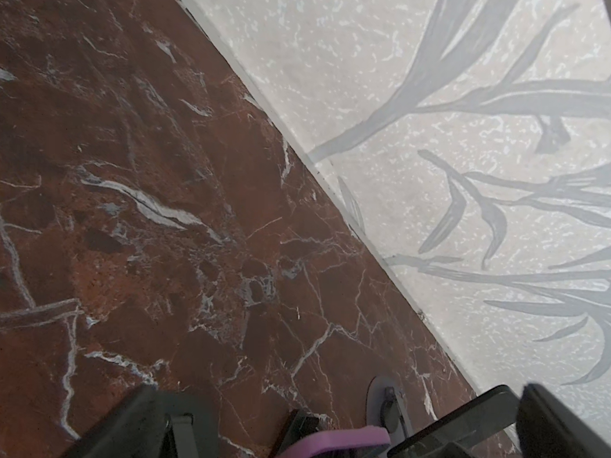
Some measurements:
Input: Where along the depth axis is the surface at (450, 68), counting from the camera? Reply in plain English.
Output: In camera coordinates, the surface at (450, 68) has a depth of 0.399 metres.
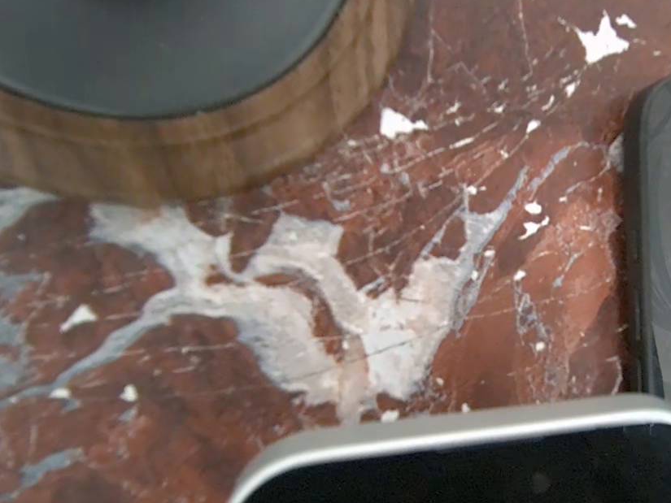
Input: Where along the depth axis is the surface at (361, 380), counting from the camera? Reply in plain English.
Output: In camera coordinates, the surface at (361, 380) has a depth of 0.106 metres.
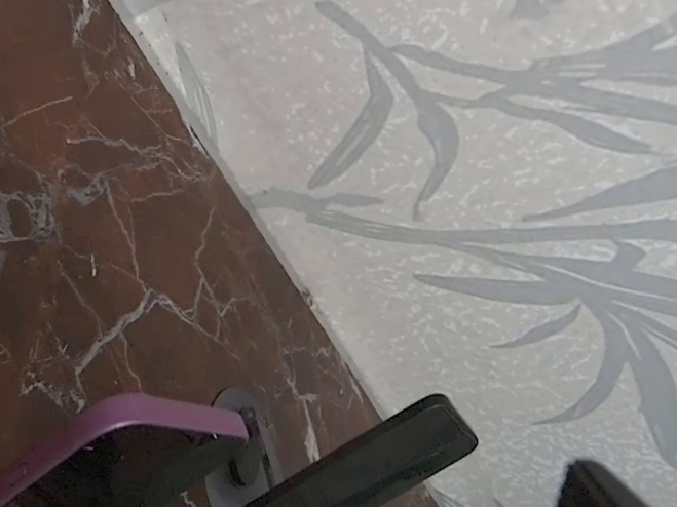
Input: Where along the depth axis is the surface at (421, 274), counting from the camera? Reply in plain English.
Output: In camera coordinates, the surface at (421, 274) has a depth of 0.676 metres.
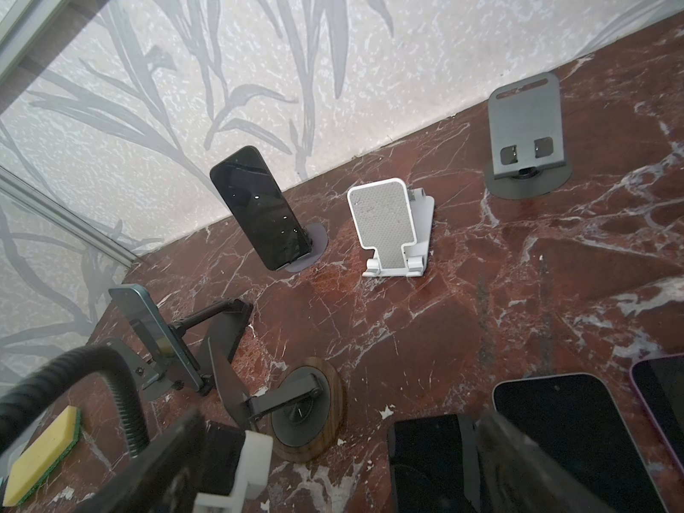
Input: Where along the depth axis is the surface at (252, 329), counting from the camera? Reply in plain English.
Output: In camera coordinates, the surface at (252, 329) has a depth of 0.405 metres.
